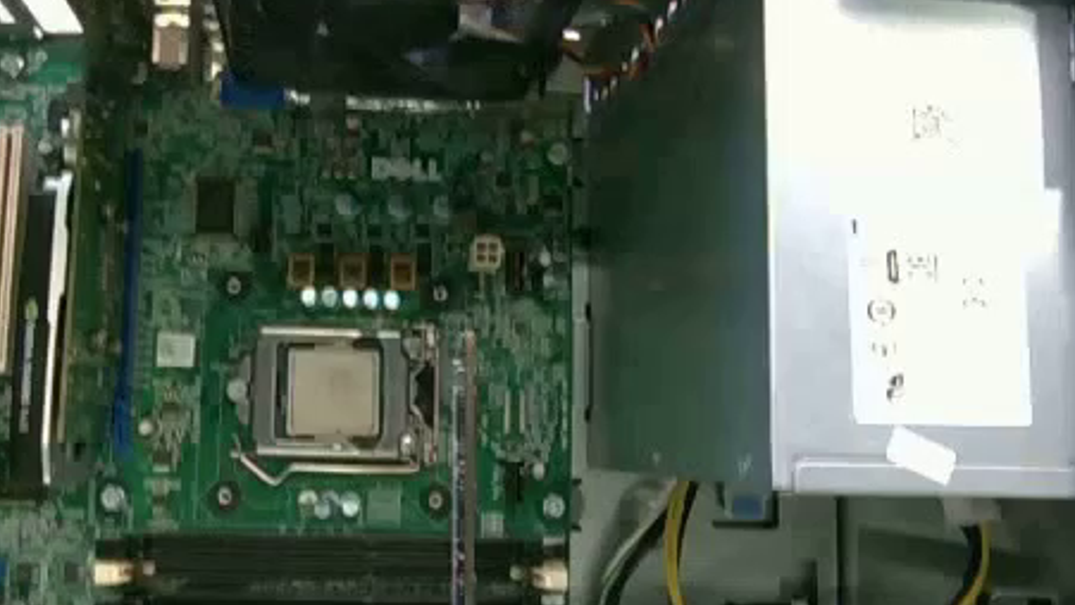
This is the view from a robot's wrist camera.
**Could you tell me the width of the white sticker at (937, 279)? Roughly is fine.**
4 centimetres

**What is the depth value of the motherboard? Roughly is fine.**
35 centimetres

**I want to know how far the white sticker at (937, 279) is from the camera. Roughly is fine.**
22 centimetres

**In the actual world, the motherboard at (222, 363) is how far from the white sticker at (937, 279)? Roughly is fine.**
23 centimetres

